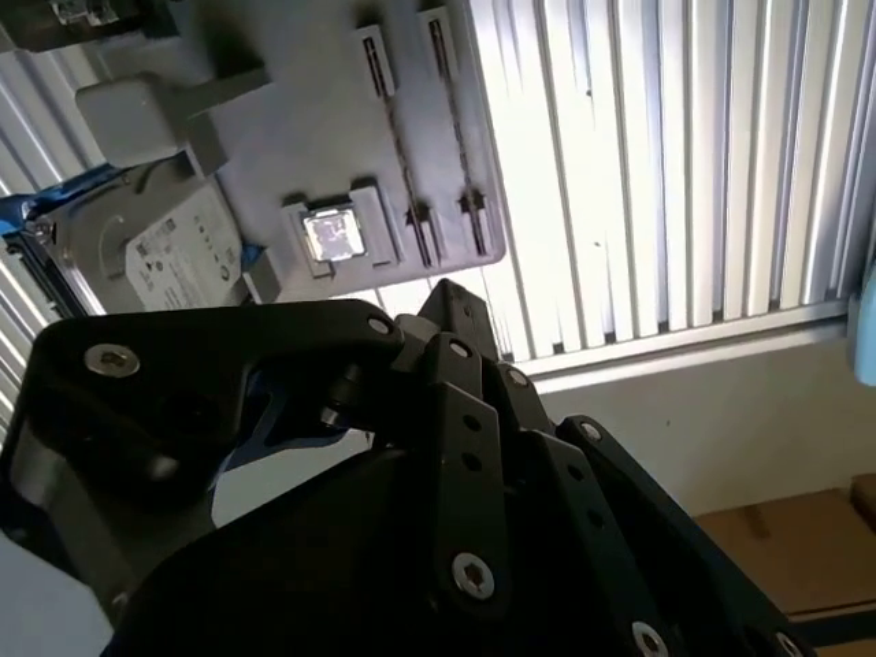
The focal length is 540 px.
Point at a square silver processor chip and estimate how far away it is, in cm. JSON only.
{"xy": [333, 232], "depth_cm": 34.9}
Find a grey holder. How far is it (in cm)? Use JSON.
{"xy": [144, 122], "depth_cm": 19.6}
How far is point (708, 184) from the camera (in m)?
0.349
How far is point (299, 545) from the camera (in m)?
0.065
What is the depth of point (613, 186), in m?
0.351
